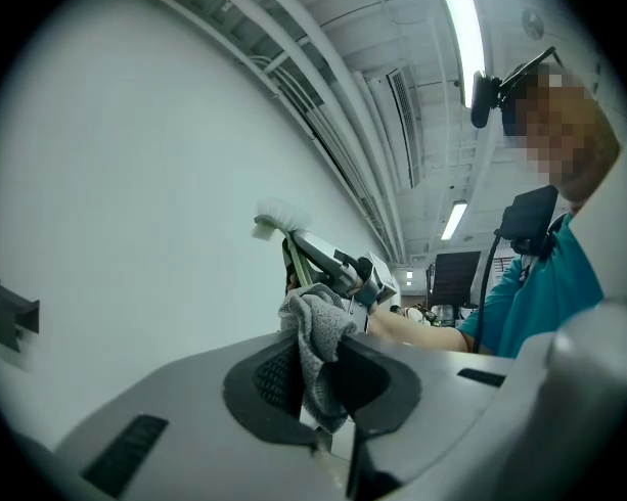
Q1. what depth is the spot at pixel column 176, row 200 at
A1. Approx. 0.429 meters

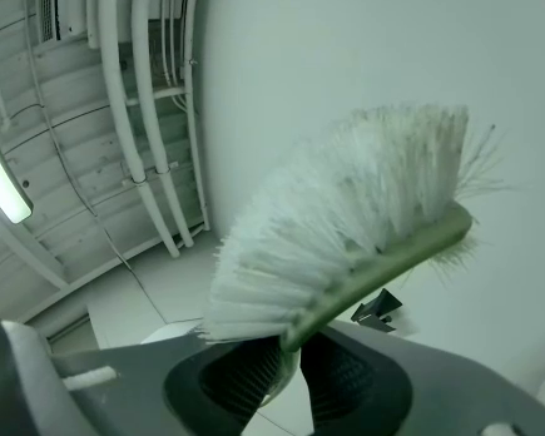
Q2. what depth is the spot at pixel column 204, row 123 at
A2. Approx. 1.190 meters

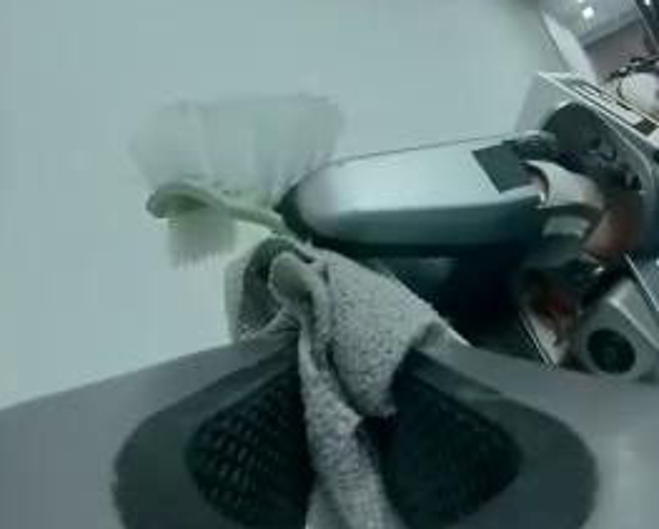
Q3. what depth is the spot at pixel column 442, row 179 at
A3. Approx. 0.112 meters

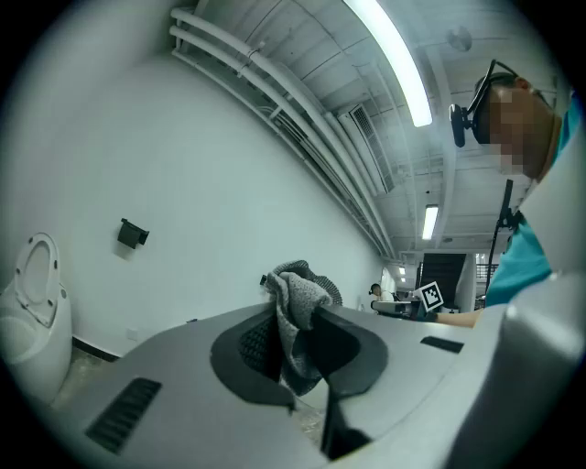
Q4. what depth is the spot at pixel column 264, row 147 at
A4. Approx. 1.264 meters

